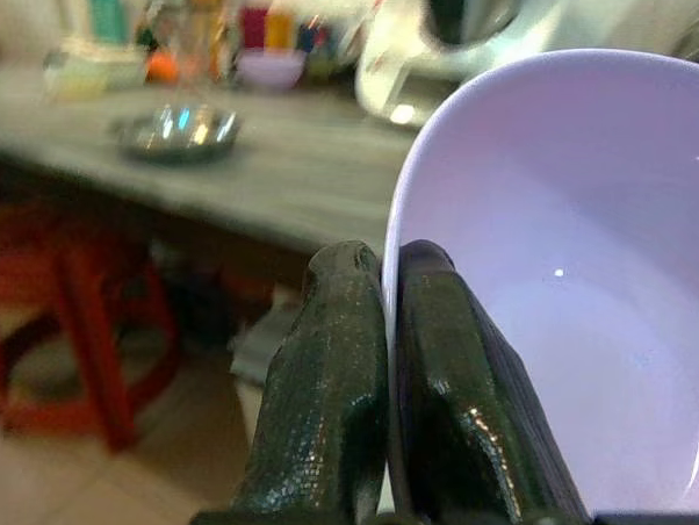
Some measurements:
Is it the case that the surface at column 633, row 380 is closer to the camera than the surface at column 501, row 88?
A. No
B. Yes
A
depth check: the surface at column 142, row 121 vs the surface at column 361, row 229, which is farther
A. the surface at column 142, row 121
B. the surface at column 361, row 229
A
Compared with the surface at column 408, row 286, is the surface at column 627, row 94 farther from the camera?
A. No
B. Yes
B
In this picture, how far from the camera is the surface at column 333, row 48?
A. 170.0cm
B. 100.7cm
B
